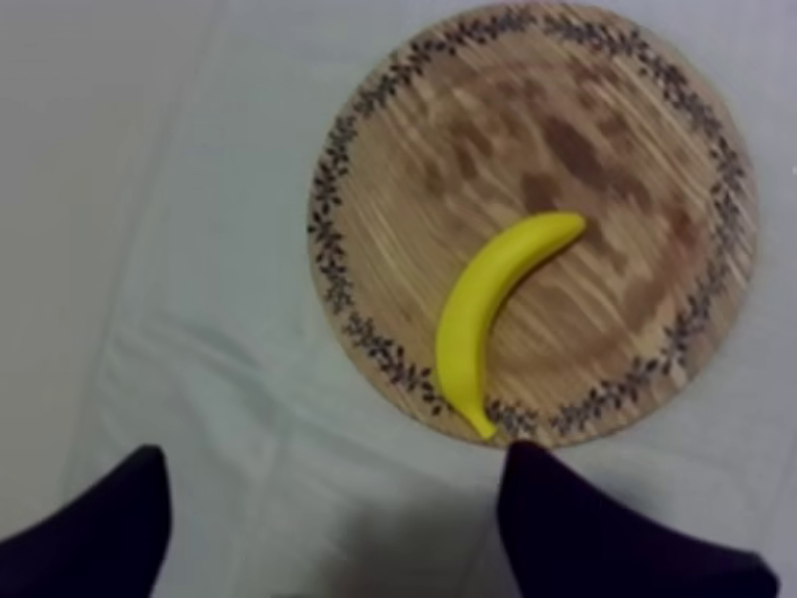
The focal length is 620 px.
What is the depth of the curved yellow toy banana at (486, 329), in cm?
41.9
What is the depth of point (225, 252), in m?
0.540
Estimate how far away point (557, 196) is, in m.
0.400
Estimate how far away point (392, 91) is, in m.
0.468
